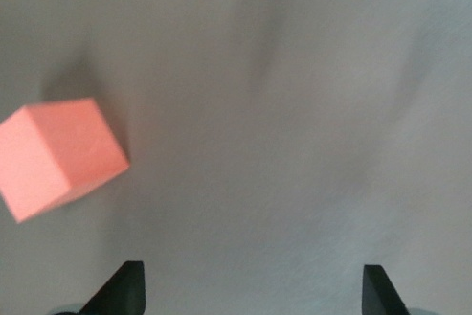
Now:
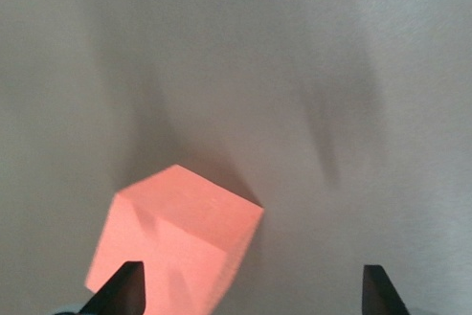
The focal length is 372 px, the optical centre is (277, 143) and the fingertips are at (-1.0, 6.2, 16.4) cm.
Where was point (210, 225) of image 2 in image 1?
[77, 161]
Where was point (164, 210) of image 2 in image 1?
[51, 135]
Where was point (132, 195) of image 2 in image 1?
[35, 114]
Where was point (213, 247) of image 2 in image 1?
[65, 179]
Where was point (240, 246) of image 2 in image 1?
[85, 189]
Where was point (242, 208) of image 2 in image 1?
[113, 158]
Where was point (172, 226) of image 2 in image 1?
[48, 150]
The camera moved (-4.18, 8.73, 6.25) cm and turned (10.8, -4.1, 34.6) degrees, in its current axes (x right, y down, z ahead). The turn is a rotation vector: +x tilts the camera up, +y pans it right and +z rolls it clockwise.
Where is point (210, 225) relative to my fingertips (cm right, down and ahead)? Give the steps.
Match in image 1: (77, 161)
Lens distortion: small
With the camera's turn undone = (77, 161) rotated by (-10.8, 4.1, -34.6) degrees = (166, 334)
Disparity in y = 334 - 225 = 109 px
Pixels from centre = 334 - 143 = 191 px
Depth = (focal length · move down - pixels from centre · move ahead) / disparity = (372 · 8.73 - 191 · 6.25) / 109 = (3247.56 - 1193.75) / 109 = 2053.81 / 109 = 18.8 cm
Right of the camera = (x - centre x) · depth / focal length = (210 - 277) · 18.8 / 372 = -3.4 cm
Down from the camera = (y - centre y) · depth / focal length = (225 - 143) · 18.8 / 372 = 4.1 cm
Offset = (right, down, depth) - fingertips = (-3.4, 4.1, 18.8) - (-1.0, 6.2, 16.4) = (-2.4, -2.1, 2.4) cm
Between the fingers? no
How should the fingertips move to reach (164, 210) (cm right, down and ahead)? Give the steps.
Match in image 1: (51, 135)
Lens distortion: small
With the camera's turn undone = (51, 135) rotated by (-10.8, 4.1, -34.6) degrees = (131, 325)
Disparity in y = 325 - 210 = 115 px
Pixels from centre = 325 - 143 = 182 px
Depth = (focal length · move down - pixels from centre · move ahead) / disparity = (372 · 8.73 - 182 · 6.25) / 115 = (3247.56 - 1137.5) / 115 = 2110.06 / 115 = 18.3 cm
Right of the camera = (x - centre x) · depth / focal length = (164 - 277) · 18.3 / 372 = -5.6 cm
Down from the camera = (y - centre y) · depth / focal length = (210 - 143) · 18.3 / 372 = 3.3 cm
Offset = (right, down, depth) - fingertips = (-5.6, 3.3, 18.3) - (-1.0, 6.2, 16.4) = (-4.6, -2.9, 1.9) cm
Between the fingers? no
